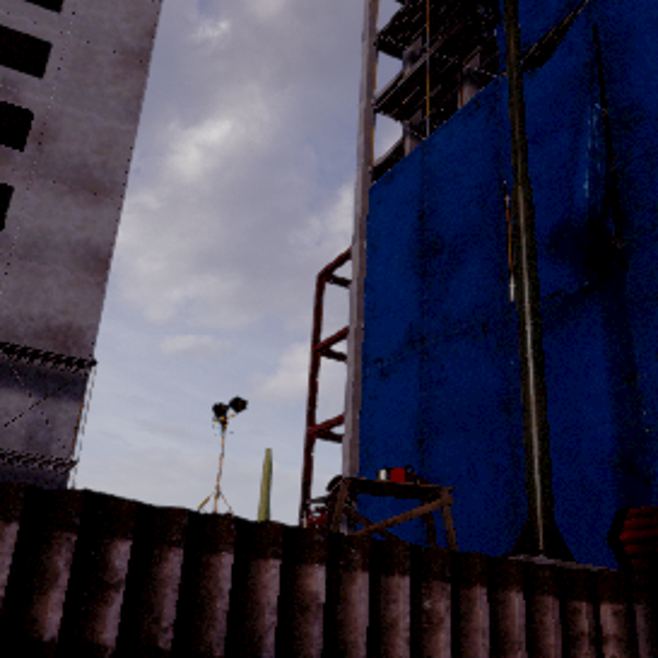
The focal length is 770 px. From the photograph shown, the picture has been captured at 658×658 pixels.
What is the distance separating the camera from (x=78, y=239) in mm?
32735

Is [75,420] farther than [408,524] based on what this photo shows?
Yes

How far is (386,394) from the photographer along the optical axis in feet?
87.0

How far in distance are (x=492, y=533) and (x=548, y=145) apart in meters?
10.4

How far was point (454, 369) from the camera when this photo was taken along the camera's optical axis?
2340 cm

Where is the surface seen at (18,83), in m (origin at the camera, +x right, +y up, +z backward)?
(-14.13, 11.19, -33.54)

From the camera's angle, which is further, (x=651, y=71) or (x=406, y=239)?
(x=406, y=239)

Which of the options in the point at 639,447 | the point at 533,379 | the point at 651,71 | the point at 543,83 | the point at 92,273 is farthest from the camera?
the point at 92,273

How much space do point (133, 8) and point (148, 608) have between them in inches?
1460

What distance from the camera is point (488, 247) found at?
2325 cm

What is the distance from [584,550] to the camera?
17.7 metres

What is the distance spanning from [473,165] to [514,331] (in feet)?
21.1

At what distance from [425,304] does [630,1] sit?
10.6m

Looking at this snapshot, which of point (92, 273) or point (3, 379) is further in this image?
point (92, 273)

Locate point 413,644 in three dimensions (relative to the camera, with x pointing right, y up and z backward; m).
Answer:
(0.84, -3.22, -8.21)

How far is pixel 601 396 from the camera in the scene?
715 inches

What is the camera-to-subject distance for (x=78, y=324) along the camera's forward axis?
1246 inches

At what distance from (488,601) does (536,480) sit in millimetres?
2347

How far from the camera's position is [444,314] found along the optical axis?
24491 mm

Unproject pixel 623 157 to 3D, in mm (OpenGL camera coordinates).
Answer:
(7151, 4233, -19141)

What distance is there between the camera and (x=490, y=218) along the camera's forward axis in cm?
2345

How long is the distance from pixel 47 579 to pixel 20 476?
24.3 m

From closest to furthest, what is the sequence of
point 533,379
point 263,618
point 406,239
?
point 263,618
point 533,379
point 406,239
